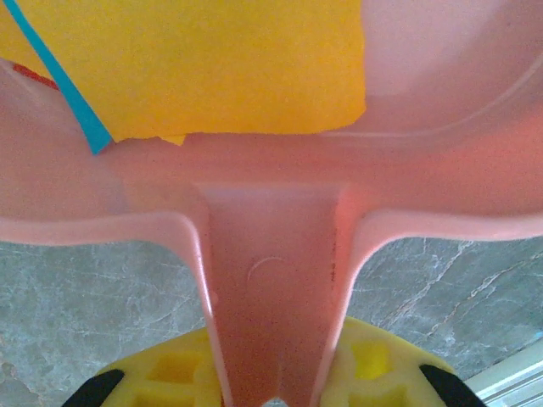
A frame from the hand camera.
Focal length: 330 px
Q1. From this vantage point, how far off is the spot at pixel (x=25, y=152)? [inches]
A1. 2.6 inches

Q2. If I'm looking through this camera, how far away is the spot at pixel (x=336, y=364)? [inches]
A2. 2.6 inches

Q3. Calculate the distance from the spot at pixel (x=108, y=41) to the spot at pixel (x=25, y=152). [inches]
A3. 1.1 inches

Q4. how far away is the spot at pixel (x=105, y=333) from the camera in this shot
[inches]
A4. 5.1 inches

Q5. Could you estimate how far the spot at pixel (x=477, y=178) is from the camera? [inches]
A5. 2.5 inches

Q6. Judging from the image, how far is the spot at pixel (x=105, y=333) from the spot at pixel (x=336, y=364)? [inches]
A6. 4.0 inches

